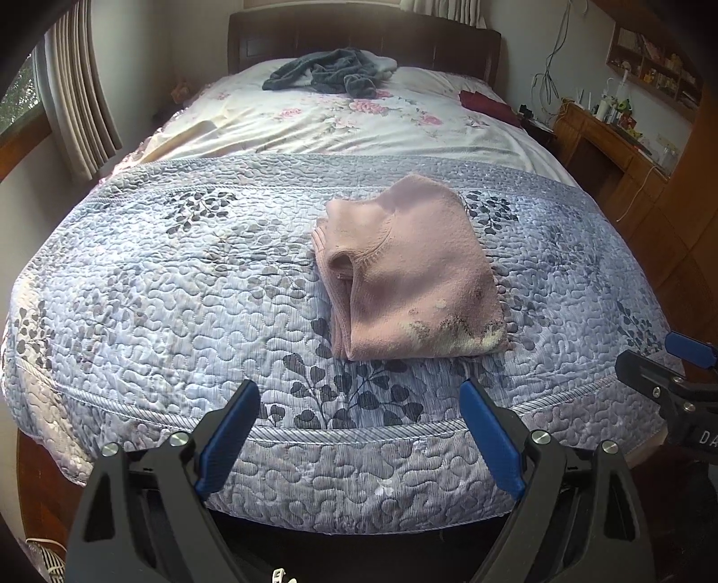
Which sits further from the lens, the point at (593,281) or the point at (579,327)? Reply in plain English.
The point at (593,281) is farther.
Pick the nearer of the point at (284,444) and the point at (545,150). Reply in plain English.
I'd say the point at (284,444).
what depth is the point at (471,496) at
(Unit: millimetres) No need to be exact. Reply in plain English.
That's 247 millimeters.
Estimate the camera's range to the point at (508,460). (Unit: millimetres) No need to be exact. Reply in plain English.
It's 72 millimeters away.
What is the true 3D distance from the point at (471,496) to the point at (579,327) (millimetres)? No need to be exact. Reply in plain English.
Best guess: 323 millimeters.
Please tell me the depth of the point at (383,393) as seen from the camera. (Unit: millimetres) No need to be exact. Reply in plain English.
About 307 millimeters.
